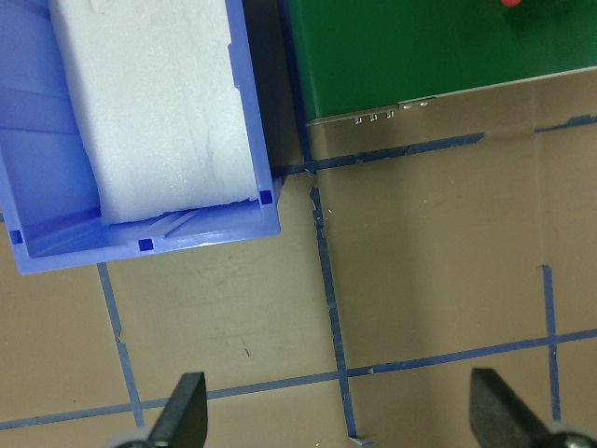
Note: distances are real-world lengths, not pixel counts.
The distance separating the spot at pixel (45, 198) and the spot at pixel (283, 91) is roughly 24.0 centimeters.
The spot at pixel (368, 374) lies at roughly 49.9 centimeters from the camera.
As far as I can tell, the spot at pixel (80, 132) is 41.5 centimeters from the camera.
